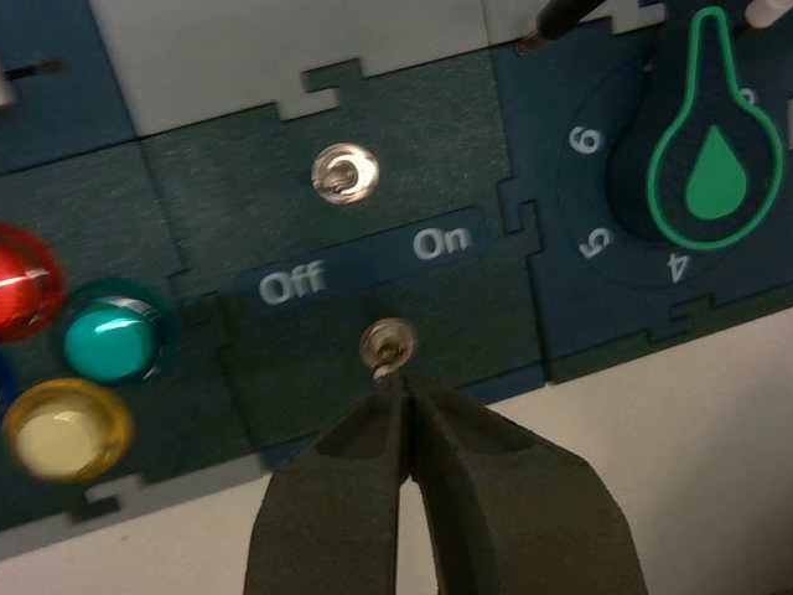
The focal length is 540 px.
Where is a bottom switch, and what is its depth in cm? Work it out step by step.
Pixel: (385, 347)
Opposite edges: (364, 361), (414, 327)
Apparent size = sqrt((414 - 364)^2 + (361 - 327)^2) = 60 px
Real size ≈ 1.9 cm
Distance = focal length * real size / apparent size = 540 * 1.9 / 60 = 17.1 cm
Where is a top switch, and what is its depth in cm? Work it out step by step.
Pixel: (345, 174)
Opposite edges: (311, 174), (379, 174)
Apparent size = 379 - 311 = 68 px
Real size ≈ 1.9 cm
Distance = focal length * real size / apparent size = 540 * 1.9 / 68 = 15.1 cm
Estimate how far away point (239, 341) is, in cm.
15.7
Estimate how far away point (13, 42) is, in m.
0.129
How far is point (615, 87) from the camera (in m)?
0.153
